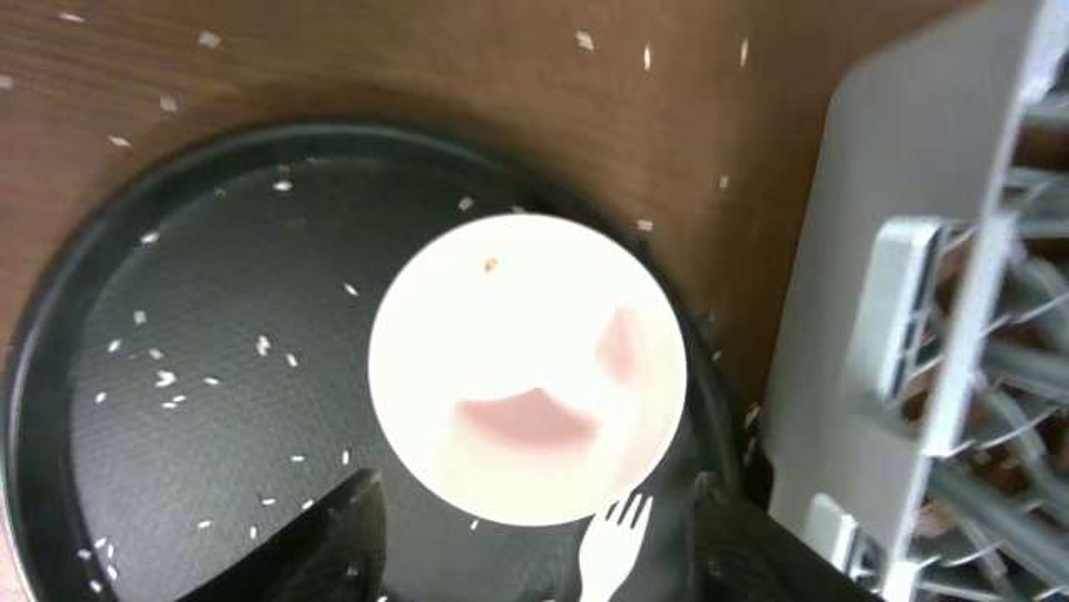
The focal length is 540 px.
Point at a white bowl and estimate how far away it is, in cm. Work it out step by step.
Position in the image: (526, 393)
Edge pixels: (369, 369), (685, 369)
Span in the image = 685 − 369 = 316 px
True span ≈ 12.3 cm
Distance = focal length × true span / span in the image = 540 × 12.3 / 316 = 21.0 cm
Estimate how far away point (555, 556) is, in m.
0.26
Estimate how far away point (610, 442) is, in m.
0.23
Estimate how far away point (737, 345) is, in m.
0.25
